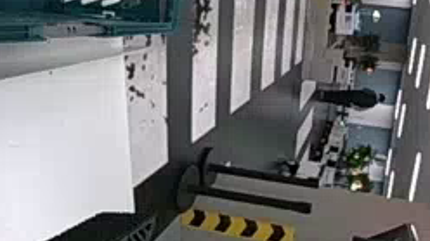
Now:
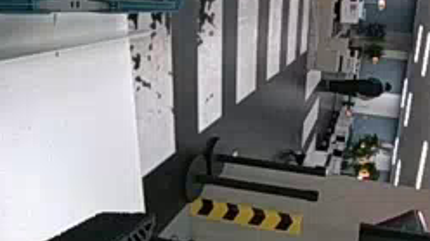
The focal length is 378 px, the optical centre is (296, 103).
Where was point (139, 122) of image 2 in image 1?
[132, 131]
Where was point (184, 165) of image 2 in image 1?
[177, 175]
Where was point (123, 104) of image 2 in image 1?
[117, 120]
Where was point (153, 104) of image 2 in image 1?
[146, 114]
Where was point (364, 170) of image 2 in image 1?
[358, 181]
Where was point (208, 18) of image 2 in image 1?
[204, 28]
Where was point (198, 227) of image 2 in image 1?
[189, 239]
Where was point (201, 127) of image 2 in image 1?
[195, 137]
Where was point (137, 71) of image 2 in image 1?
[131, 81]
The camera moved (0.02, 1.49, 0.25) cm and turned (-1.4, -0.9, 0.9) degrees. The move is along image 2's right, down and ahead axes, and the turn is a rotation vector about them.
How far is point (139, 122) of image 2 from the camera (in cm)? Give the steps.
In image 1: (132, 131)
Lens distortion: small
With the camera's turn undone = (132, 131) rotated by (1.4, 0.9, -0.9) degrees = (140, 124)
Parallax in y = 124 - 122 = 2 px, too small to triangulate
Estimated depth ≈ 192.9 cm
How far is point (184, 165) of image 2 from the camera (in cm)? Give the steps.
In image 1: (177, 175)
Lens distortion: small
With the camera's turn undone = (177, 175) rotated by (1.4, 0.9, -0.9) degrees = (185, 167)
Parallax in y = 167 - 165 = 2 px, too small to triangulate
Estimated depth ≈ 251.0 cm
